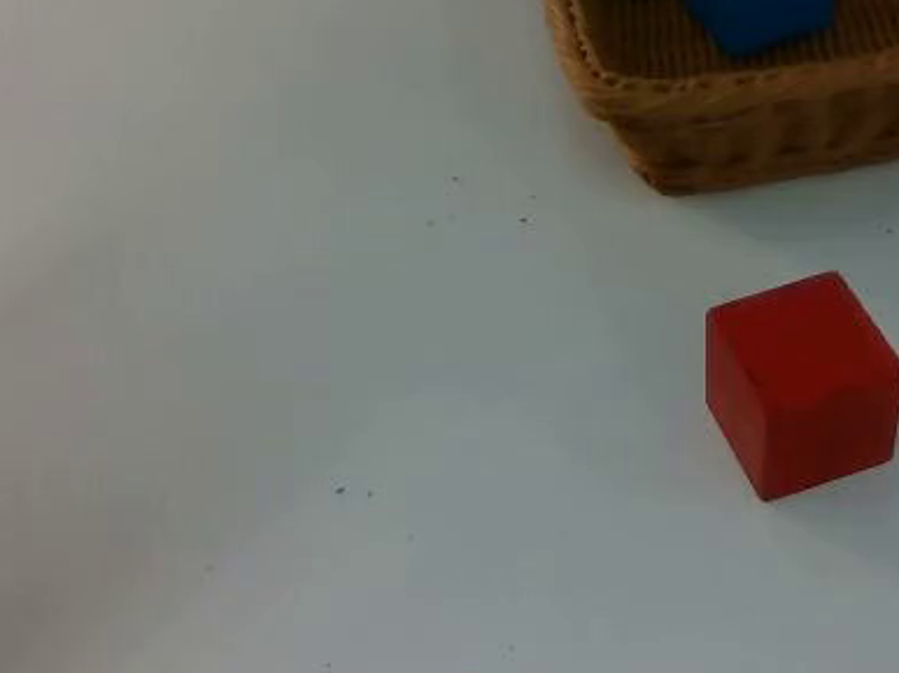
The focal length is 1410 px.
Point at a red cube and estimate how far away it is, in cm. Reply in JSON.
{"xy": [807, 376], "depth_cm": 44.6}
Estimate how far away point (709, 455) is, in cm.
49.2
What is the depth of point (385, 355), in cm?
53.1
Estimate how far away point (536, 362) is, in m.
0.524
